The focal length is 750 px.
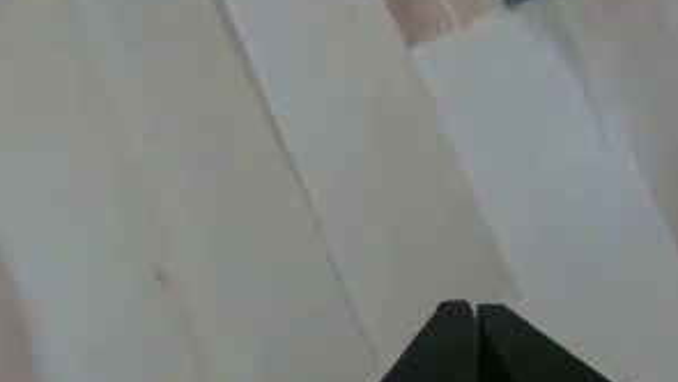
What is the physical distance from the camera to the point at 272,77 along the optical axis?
0.733 feet

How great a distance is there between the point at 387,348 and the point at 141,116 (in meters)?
0.101

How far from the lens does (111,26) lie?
0.776 ft

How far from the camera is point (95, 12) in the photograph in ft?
0.782

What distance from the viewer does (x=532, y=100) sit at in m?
0.206

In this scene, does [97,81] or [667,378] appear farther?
[97,81]

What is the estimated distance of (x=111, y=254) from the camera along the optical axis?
228 mm

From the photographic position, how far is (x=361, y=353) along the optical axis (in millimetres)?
208

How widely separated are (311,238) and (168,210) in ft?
0.145

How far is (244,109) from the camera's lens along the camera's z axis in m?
0.224

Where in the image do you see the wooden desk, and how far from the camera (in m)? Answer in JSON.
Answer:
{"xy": [125, 130], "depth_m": 0.232}

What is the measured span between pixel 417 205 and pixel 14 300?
0.126 metres

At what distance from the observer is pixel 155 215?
0.227m

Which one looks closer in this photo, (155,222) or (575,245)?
(575,245)

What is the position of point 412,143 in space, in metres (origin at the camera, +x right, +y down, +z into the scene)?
(0.021, -0.013, 0.212)

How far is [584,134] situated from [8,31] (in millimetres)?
181

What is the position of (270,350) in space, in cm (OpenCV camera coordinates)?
(-1.9, 4.6, 21.4)
